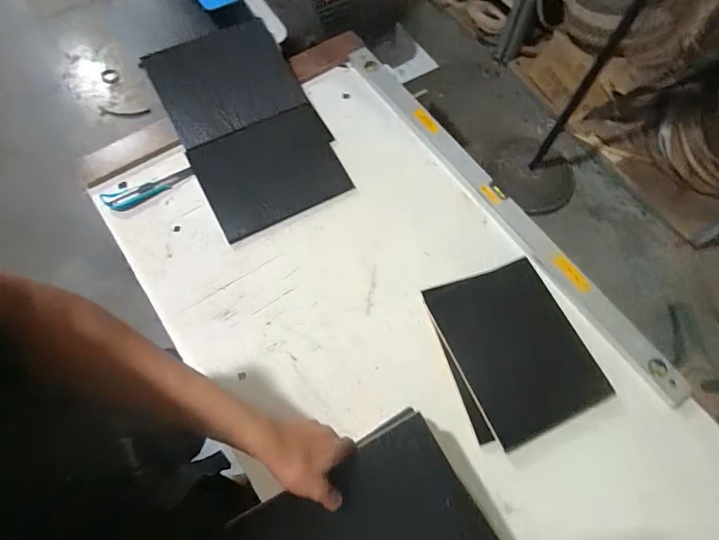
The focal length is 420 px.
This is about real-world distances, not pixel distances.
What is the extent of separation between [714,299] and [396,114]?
1554 millimetres

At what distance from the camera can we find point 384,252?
823 mm

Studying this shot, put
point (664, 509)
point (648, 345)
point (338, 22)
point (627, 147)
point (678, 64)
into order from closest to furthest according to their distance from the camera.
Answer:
point (664, 509) < point (648, 345) < point (338, 22) < point (678, 64) < point (627, 147)

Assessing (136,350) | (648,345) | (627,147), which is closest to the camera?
(136,350)

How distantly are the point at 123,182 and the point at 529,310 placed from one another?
866 millimetres

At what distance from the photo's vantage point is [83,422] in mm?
424

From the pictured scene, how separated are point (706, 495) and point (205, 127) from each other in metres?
1.117

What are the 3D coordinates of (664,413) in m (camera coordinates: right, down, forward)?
(0.518, 0.243, 0.701)

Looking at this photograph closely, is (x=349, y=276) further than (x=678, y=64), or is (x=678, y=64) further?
(x=678, y=64)

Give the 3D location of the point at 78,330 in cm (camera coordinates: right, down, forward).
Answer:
(-27.3, 5.9, 40.8)

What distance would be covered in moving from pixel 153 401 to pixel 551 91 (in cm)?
214.1

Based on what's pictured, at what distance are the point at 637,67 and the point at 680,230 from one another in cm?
69.8

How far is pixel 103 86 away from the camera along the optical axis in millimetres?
2059

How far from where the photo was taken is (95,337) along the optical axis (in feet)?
1.368

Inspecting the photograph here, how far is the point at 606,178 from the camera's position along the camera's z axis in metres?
1.901

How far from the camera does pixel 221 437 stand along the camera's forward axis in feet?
1.526

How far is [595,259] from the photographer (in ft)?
5.939

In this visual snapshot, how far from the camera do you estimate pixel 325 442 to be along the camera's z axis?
0.496 metres

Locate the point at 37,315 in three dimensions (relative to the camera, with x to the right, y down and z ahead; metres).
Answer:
(-0.300, 0.042, 0.393)

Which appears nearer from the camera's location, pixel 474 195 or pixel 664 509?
pixel 664 509

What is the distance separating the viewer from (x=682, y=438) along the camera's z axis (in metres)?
0.681

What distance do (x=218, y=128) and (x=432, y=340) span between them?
629 millimetres

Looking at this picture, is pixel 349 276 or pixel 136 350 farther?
pixel 349 276
